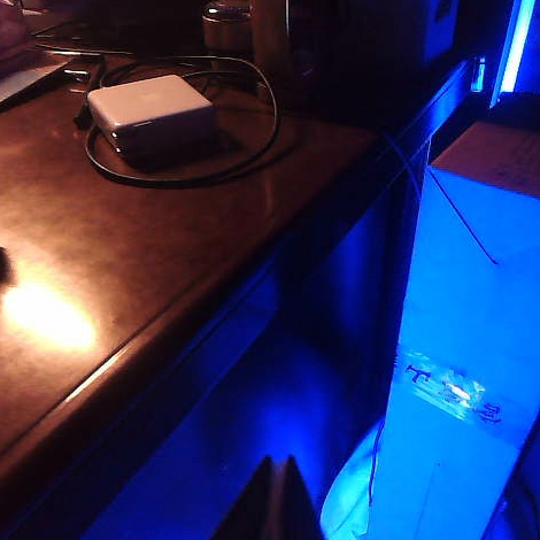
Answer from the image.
Tell the distance of the fingers tips to the flat pale rectangular box at pixel [151, 110]. Answer in m.
0.360 m

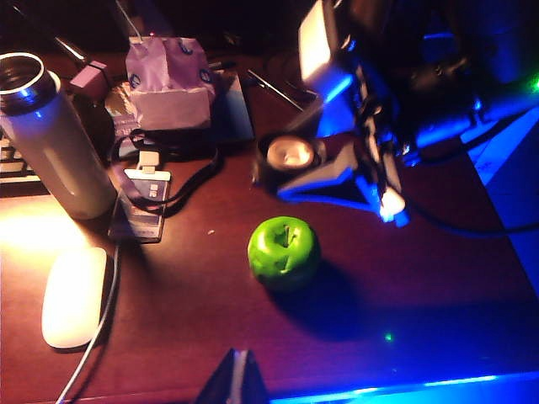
Tell the distance of the fingers tips to the apple at pixel [284, 251]. Answer in m.
0.301 m

